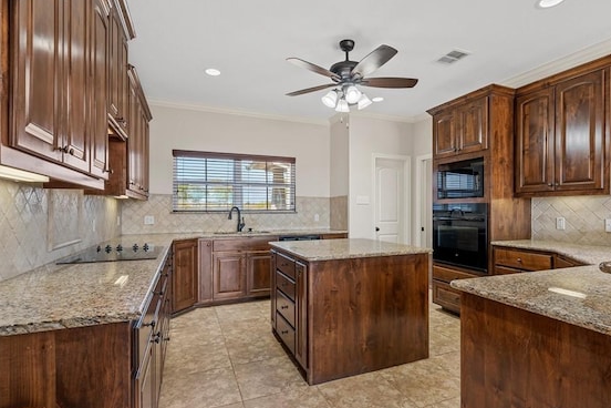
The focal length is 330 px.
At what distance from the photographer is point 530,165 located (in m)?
3.20

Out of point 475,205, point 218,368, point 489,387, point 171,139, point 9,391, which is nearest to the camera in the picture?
point 9,391

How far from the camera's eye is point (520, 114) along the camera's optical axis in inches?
130

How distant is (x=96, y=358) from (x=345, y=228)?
4109 millimetres

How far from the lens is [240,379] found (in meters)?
2.40

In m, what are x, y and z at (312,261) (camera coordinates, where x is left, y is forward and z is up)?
(-0.05, 2.27, -0.39)

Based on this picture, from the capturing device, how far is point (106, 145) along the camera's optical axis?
187cm

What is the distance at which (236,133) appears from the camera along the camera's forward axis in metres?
4.95

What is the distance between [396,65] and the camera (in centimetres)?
339

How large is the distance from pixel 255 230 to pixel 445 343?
2969 mm

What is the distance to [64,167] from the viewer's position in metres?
1.32

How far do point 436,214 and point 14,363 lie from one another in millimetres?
3844

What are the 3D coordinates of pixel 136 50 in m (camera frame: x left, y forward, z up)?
(1.56, 3.16, 1.42)

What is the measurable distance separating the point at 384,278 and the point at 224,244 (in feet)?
7.77

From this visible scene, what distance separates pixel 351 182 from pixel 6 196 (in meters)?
3.93

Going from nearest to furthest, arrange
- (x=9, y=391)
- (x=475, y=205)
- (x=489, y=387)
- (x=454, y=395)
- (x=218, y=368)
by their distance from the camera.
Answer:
1. (x=9, y=391)
2. (x=489, y=387)
3. (x=454, y=395)
4. (x=218, y=368)
5. (x=475, y=205)

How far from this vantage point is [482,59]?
321cm

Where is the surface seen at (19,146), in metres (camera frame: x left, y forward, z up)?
(0.80, 0.97, 0.16)

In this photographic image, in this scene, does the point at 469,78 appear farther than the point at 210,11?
Yes

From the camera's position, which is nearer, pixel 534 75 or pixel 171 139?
pixel 534 75

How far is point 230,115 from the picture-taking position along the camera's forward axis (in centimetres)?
493

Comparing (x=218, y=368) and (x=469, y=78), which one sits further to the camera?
(x=469, y=78)

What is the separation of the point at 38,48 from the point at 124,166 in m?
1.87
